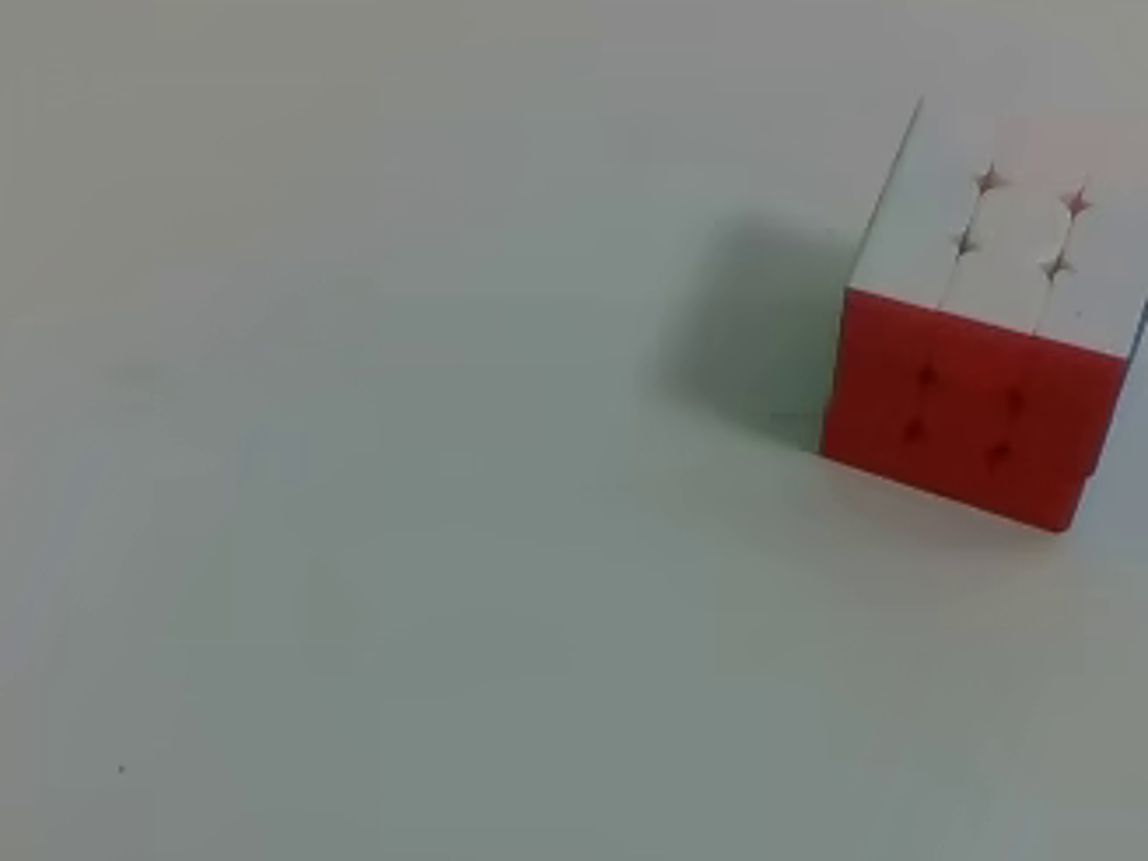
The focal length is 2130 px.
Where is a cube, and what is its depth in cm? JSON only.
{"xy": [1009, 260], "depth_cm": 41.1}
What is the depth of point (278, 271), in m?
0.476
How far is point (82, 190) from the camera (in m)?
0.489
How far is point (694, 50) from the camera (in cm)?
51.3
